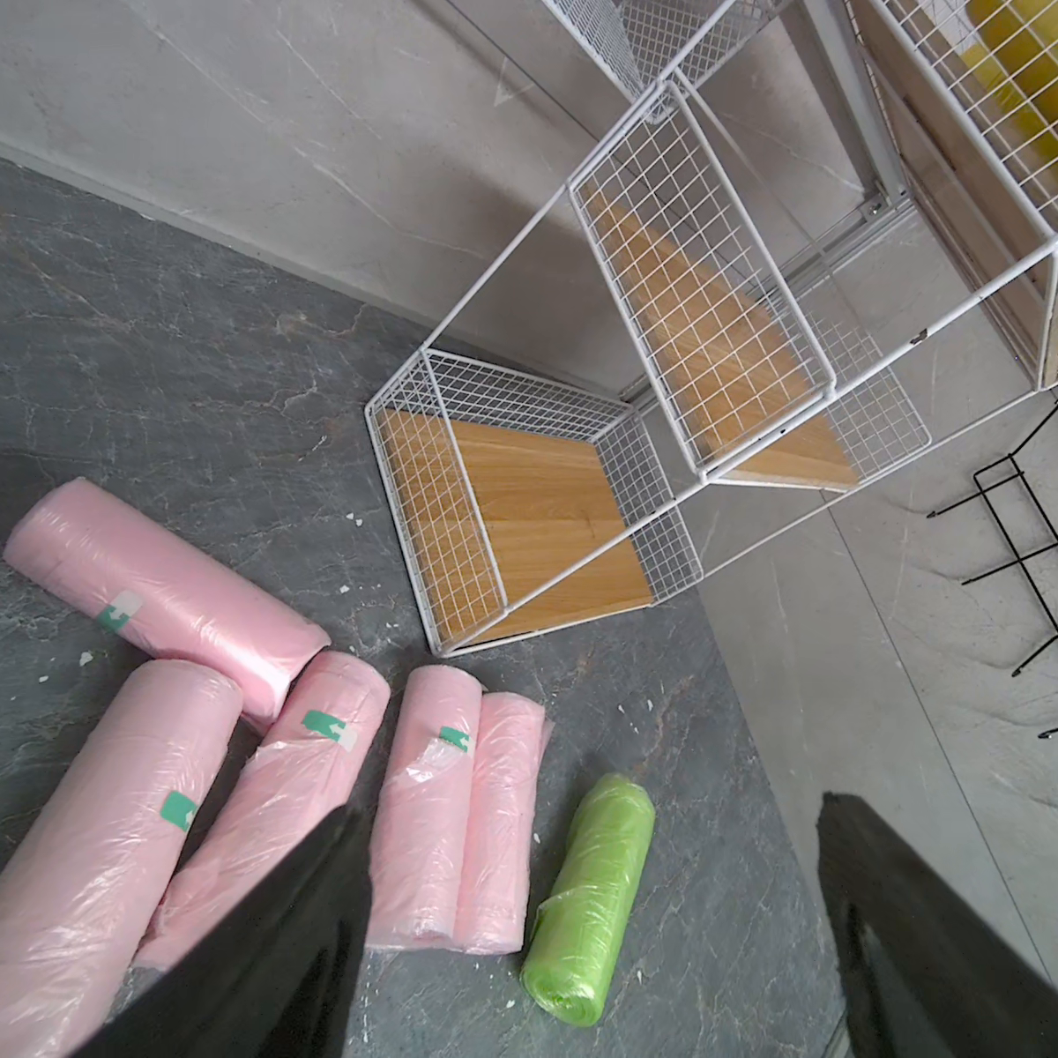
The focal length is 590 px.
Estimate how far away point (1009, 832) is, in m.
0.59
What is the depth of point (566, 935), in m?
0.35
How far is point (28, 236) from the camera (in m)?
0.34
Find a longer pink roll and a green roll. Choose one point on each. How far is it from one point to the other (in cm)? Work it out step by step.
Longer pink roll: at (20, 989), depth ≈ 19.0 cm
Green roll: at (584, 912), depth ≈ 36.4 cm
Offset in the image plane ≈ 19.9 cm
Depth offset = 36.4 - 19.0 = 17.4 cm
Distance = sqrt(offset in the image plane^2 + depth offset^2) = sqrt(19.9^2 + 17.4^2) = 26.4 cm
